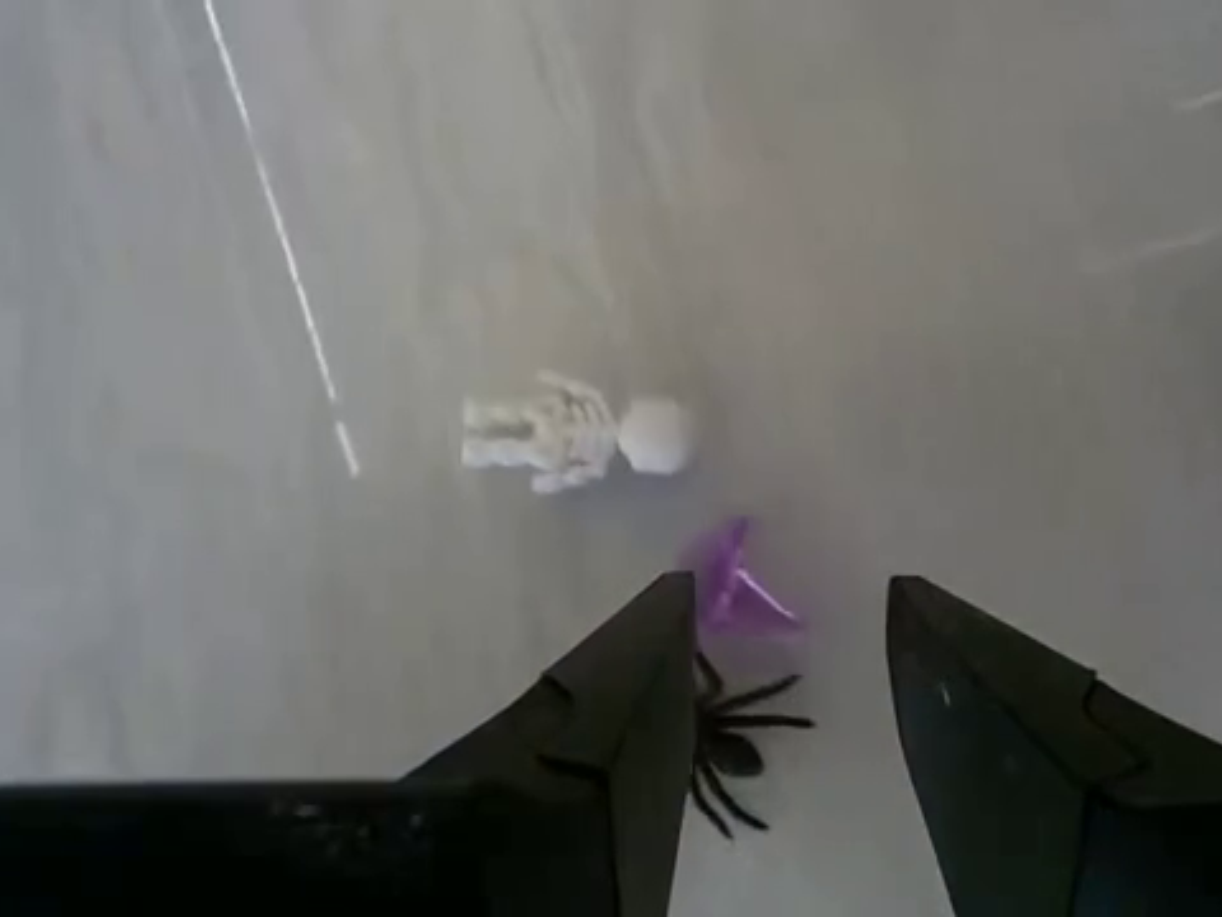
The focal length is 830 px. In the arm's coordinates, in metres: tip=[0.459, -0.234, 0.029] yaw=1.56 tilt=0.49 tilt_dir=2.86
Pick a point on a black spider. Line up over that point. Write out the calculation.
Black spider: pixel (731, 747)
Where the gripper would land: (763, 604)
Gap right in the picture ~ -0.005 m
Gap up in the picture ~ -0.022 m
Picture right, in the arm's axes = (cos(yaw), sin(yaw)) = (cos(1.56), sin(1.56)) = (0.011, 1.000)
Picture up, in the arm's axes = (-sin(yaw), cos(yaw)) = (-1.000, 0.011)
Move = gap right * picture right + gap up * picture up = -0.005 * (0.011, 1.000) + (-0.022) * (-1.000, 0.011) = (0.022, -0.005) m
Goal = tip + move = (0.459, -0.234) + (0.022, -0.005) = (0.481, -0.239) m
Distance to move = sqrt(0.022**2 + (-0.005)**2) = 0.023 m
Lined up before moving (within 0.02 m)? 0.023 >= 0.02, so no
